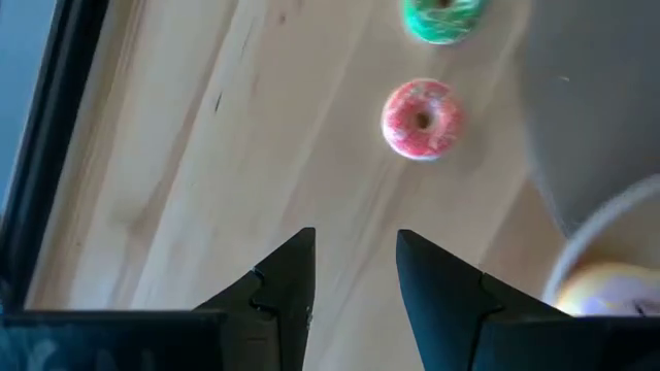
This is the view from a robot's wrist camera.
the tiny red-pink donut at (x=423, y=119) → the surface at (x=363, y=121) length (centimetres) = 4
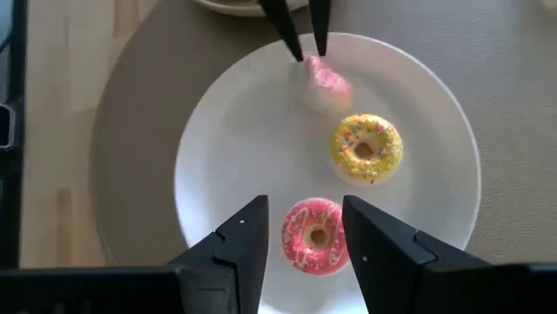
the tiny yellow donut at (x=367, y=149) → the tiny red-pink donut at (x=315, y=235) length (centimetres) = 6
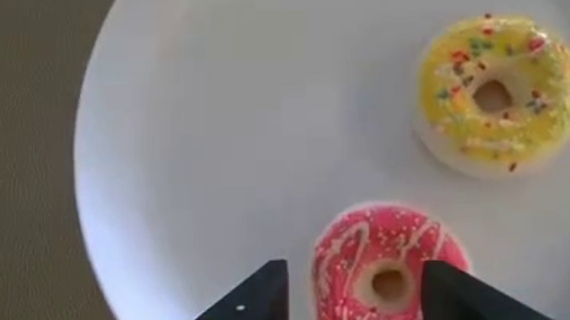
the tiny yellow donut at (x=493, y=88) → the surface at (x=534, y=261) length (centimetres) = 5
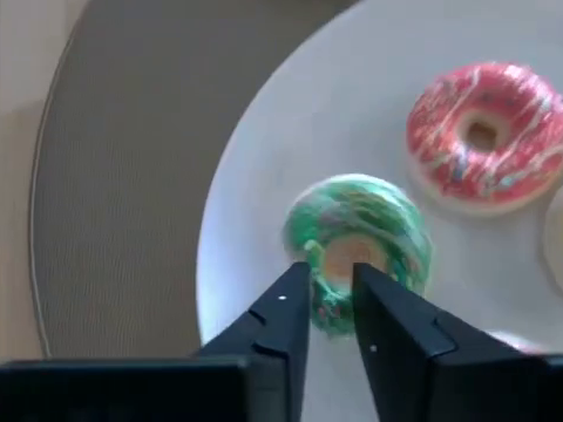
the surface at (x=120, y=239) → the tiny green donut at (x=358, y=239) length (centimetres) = 11
